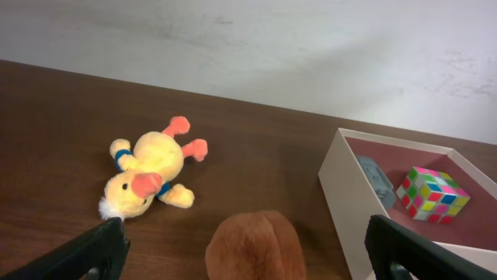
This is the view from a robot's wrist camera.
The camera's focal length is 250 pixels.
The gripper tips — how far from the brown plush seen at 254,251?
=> 10.4 cm
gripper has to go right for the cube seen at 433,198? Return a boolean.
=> True
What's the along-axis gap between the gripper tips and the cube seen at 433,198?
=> 20.5 cm
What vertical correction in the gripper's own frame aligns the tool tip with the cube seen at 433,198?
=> Down by 15.2 cm
